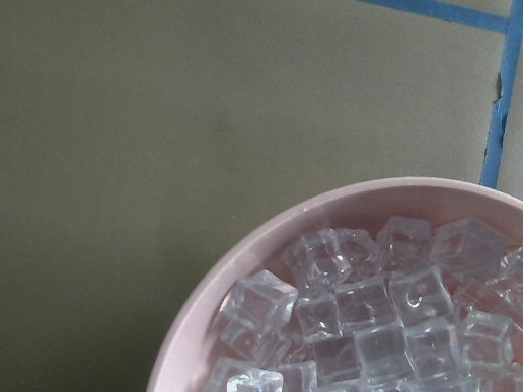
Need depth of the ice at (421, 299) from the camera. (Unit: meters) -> 0.215 m.
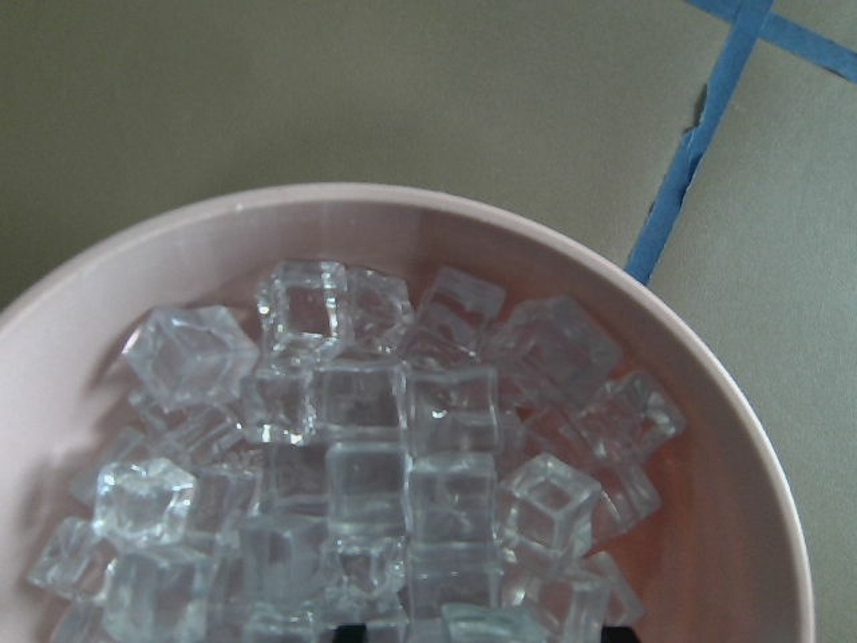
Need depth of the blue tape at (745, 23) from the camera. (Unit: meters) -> 0.224 m.
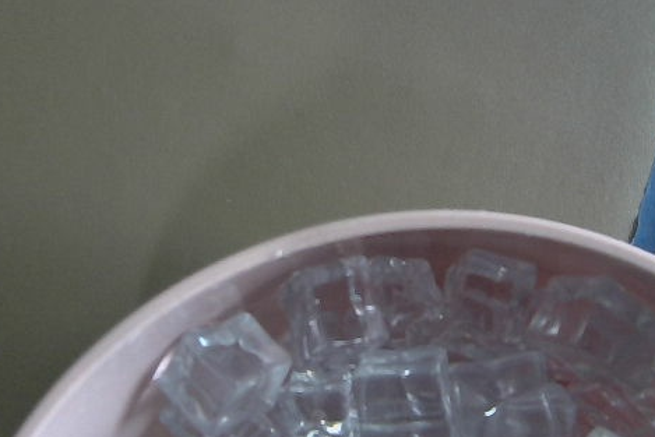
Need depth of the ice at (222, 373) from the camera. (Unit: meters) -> 0.165 m.
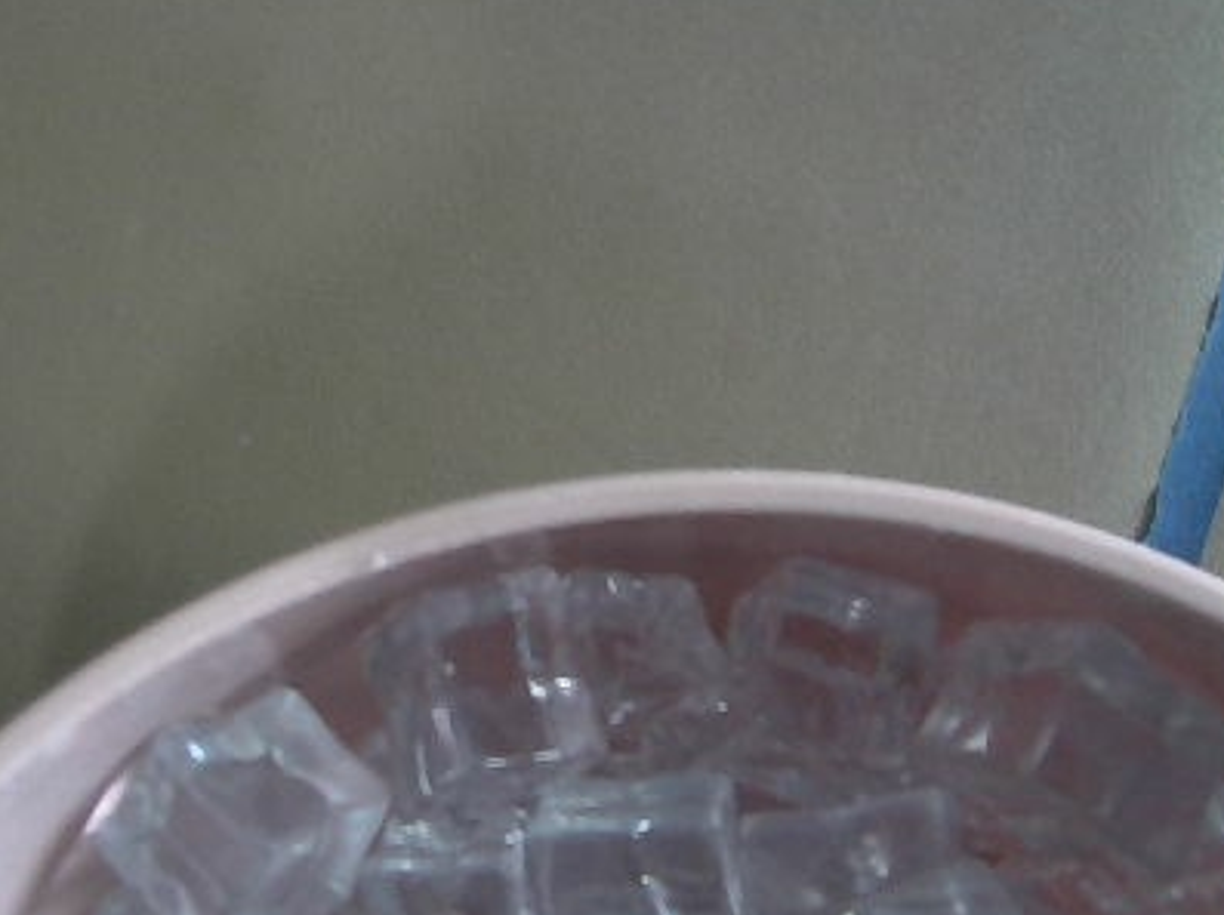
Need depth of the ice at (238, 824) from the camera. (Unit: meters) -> 0.164 m.
